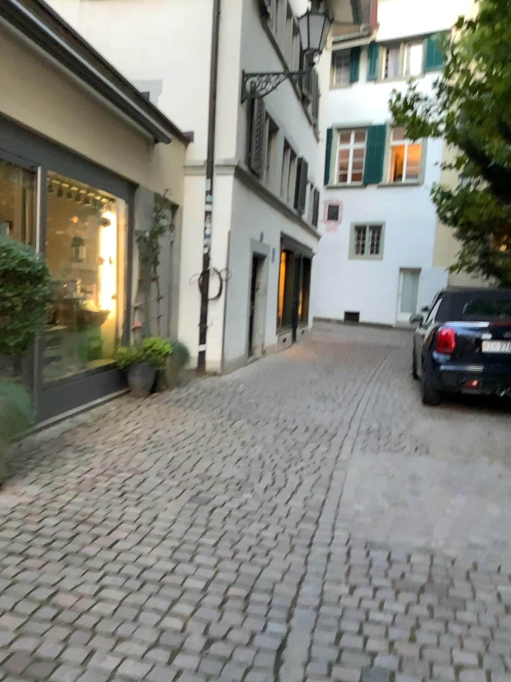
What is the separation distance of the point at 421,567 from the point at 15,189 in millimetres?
3742

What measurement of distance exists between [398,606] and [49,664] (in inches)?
53.5

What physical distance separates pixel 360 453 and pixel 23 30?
3.85m

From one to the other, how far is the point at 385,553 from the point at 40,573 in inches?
62.9

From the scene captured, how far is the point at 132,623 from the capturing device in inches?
86.9

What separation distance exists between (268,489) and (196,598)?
4.45 ft

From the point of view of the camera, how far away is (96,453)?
4206 millimetres

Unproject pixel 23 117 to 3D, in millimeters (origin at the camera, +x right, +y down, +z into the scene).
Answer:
(-1670, -1614, 4277)

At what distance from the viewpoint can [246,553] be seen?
2849 mm

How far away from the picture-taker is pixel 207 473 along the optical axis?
3.95 m

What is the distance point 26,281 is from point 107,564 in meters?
1.72

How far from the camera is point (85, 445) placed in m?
4.39

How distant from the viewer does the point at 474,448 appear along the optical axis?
4827 mm

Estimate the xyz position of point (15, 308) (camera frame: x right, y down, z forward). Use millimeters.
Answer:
(-1418, -190, 3513)

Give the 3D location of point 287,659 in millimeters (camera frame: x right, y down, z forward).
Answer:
(113, 1106, 2073)

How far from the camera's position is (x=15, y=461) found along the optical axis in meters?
3.86

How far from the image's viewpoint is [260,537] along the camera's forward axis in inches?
120

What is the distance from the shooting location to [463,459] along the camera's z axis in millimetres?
4524
